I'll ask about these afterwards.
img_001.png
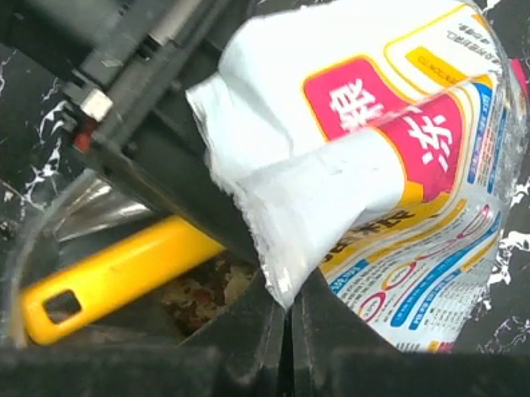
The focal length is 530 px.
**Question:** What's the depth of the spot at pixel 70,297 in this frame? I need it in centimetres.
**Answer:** around 19.9 centimeters

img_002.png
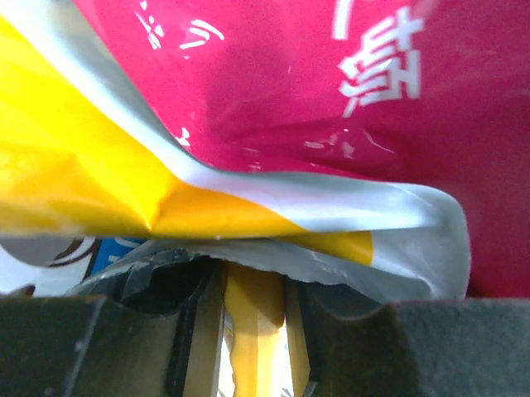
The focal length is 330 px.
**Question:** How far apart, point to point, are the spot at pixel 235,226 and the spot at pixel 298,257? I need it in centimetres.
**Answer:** around 2.0 centimeters

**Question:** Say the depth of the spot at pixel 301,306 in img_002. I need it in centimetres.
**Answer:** around 8.4 centimeters

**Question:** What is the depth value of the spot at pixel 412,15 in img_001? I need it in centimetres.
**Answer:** around 15.8 centimeters

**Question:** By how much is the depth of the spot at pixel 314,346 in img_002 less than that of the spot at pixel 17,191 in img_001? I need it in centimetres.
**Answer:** 37.1 centimeters

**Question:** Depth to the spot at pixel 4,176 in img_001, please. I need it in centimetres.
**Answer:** around 43.6 centimeters

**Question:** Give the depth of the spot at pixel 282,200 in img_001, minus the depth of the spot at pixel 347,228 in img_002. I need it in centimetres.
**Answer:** 3.7 centimeters

